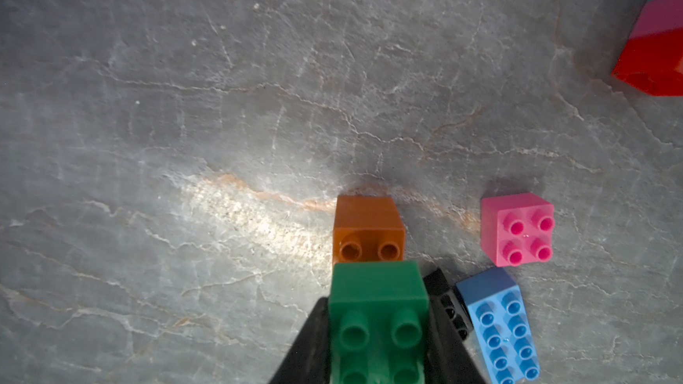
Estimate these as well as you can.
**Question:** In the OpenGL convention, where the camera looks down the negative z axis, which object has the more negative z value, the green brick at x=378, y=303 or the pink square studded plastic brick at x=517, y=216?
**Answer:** the pink square studded plastic brick

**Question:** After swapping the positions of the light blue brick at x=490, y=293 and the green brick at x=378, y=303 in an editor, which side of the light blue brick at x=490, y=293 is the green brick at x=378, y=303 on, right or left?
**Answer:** right

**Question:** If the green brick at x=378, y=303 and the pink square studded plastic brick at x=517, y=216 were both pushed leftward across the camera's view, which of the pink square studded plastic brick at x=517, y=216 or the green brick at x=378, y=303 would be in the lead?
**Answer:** the green brick

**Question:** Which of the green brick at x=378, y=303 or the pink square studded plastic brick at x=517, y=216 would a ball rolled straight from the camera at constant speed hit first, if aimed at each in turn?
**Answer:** the green brick

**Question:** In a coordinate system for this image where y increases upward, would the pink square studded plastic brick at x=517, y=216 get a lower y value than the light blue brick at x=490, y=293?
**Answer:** no

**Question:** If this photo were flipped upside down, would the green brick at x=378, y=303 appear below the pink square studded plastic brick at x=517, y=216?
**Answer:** no

